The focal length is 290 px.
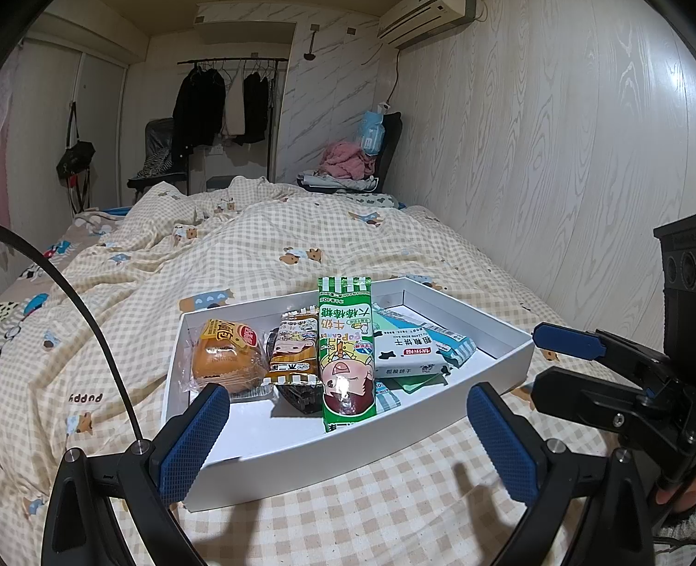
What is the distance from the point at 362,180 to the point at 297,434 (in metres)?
1.52

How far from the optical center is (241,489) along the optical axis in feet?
0.34

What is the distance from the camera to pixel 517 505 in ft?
0.31

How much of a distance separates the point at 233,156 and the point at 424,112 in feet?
5.63

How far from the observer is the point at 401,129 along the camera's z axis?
147.8cm

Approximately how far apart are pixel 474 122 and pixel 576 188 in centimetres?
54.1

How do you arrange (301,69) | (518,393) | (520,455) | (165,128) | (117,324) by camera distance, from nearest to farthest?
(520,455)
(518,393)
(117,324)
(301,69)
(165,128)

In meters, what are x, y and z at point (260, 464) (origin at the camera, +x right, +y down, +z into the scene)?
(-0.039, 0.080, 0.103)

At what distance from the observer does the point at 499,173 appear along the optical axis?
2.779 ft

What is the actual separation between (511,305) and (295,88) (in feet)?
6.60

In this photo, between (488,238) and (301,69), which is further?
(301,69)

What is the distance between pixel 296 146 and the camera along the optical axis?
74.52 inches

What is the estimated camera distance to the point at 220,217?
671 mm

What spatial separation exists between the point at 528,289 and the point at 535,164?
396mm

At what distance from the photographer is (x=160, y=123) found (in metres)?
1.74

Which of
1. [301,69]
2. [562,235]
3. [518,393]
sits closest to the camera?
[518,393]

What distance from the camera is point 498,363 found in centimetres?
16.3

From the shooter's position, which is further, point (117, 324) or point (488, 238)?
point (488, 238)

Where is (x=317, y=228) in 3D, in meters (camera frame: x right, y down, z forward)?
(-0.059, -0.107, 0.546)

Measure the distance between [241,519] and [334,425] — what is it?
0.249ft

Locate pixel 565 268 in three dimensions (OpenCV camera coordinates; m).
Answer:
(0.600, -0.052, 0.617)

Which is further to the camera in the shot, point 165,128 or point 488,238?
point 165,128

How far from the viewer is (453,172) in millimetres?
1090
